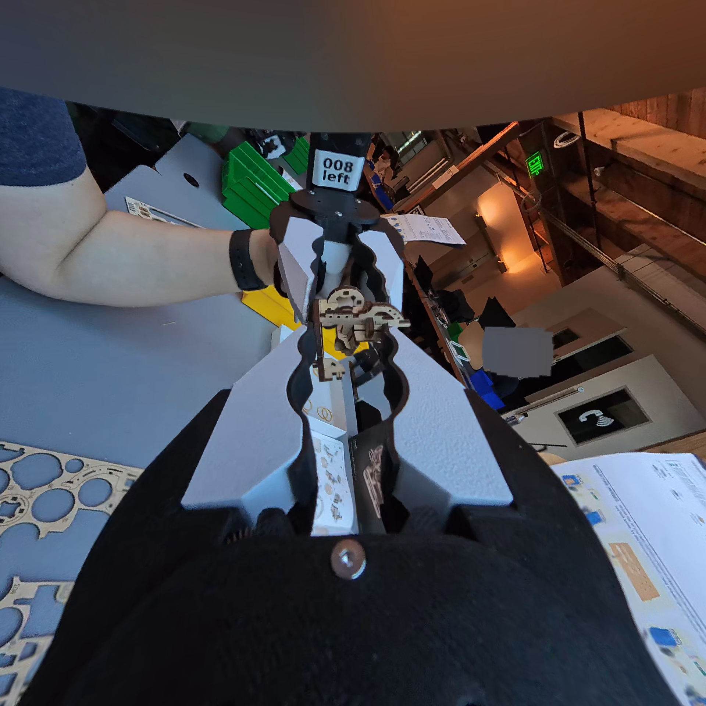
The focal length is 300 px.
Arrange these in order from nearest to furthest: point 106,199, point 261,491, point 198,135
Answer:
1. point 261,491
2. point 106,199
3. point 198,135

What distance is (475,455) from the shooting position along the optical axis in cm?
7.2

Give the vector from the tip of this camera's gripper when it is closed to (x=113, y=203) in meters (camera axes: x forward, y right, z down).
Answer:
(0.301, -0.365, -0.216)

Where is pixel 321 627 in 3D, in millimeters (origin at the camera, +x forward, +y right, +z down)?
(43, -5, 40)

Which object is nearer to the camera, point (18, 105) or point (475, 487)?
point (475, 487)

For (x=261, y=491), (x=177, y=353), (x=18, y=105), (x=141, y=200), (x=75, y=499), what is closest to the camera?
(x=261, y=491)

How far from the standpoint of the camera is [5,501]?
0.226 m

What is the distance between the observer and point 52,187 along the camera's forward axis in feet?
0.800

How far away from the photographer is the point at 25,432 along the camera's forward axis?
0.254 meters

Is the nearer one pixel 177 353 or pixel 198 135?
pixel 177 353

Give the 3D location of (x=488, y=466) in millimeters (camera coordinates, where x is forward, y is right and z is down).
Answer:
(70, 32, 27)

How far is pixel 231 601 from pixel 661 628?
0.554 metres

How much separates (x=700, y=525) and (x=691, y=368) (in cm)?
471.4

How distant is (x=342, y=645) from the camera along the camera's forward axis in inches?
1.62

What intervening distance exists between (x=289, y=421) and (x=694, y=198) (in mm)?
5141

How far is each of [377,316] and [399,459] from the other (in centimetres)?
8.9

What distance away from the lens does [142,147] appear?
0.765 metres

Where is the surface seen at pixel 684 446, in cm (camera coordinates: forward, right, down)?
(195.7, 219.1, 61.6)

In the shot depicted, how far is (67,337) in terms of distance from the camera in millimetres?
315

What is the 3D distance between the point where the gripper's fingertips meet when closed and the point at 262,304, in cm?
46.6

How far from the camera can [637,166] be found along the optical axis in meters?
3.669

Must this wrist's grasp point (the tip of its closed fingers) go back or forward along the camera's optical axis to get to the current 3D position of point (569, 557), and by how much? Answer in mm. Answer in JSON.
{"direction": "back", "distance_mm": 99}

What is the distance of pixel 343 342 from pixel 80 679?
132 millimetres

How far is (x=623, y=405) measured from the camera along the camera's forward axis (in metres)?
3.633

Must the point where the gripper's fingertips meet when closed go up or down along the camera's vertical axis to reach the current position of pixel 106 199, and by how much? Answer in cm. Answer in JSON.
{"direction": "up", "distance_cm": 22.0}

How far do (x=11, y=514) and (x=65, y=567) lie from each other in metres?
0.057

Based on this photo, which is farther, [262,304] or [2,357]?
[262,304]
